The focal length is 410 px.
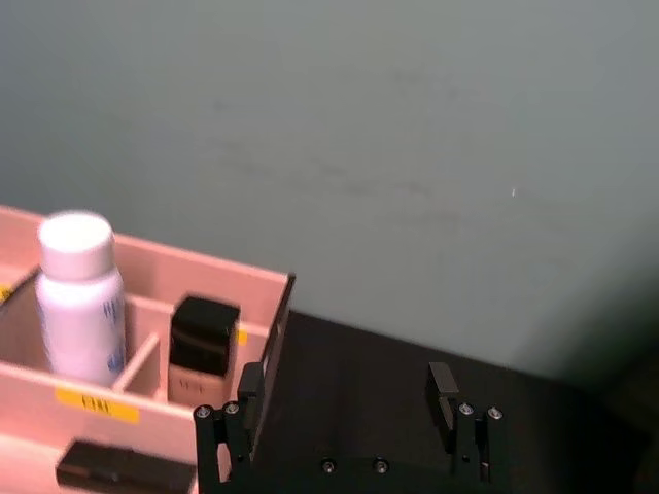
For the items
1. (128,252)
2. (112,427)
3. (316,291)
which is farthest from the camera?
(316,291)

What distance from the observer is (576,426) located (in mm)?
436

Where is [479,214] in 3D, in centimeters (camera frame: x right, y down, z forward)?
(16.3, -3.5, 43.3)

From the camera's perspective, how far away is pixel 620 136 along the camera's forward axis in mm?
380

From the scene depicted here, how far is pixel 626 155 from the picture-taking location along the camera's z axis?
0.387 metres

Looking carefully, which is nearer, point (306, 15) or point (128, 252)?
point (128, 252)

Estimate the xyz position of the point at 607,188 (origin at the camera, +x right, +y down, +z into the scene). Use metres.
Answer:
(0.281, -0.059, 0.403)

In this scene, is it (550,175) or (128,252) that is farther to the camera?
(550,175)

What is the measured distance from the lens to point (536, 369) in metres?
0.514

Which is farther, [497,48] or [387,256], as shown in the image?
[387,256]

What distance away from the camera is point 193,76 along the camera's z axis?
0.409 m

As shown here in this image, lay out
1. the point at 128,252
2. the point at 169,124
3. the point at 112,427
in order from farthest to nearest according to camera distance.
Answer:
the point at 169,124 → the point at 128,252 → the point at 112,427

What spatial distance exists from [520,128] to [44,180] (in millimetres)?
540

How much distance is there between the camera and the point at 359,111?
0.402 metres

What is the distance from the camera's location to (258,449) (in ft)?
1.088

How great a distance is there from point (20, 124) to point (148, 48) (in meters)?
0.190

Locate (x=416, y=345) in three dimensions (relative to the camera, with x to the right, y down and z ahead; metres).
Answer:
(0.108, 0.119, 0.489)

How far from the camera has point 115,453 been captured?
0.241 metres

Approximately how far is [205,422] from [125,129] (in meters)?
0.409

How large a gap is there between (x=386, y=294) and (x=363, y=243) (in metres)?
0.074

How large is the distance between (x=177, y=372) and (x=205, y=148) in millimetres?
267

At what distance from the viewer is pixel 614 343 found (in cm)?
48.2

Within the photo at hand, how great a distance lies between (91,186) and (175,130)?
0.139m
